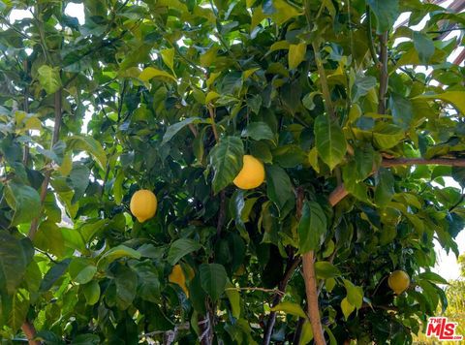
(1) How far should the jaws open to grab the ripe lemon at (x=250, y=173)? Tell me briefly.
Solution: 7 cm or so.
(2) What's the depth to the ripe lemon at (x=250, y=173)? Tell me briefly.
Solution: It's about 162 cm away.
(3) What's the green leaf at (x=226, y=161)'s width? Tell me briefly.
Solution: I'd estimate 7 cm.
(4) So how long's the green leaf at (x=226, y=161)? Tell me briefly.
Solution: 11 cm end to end.
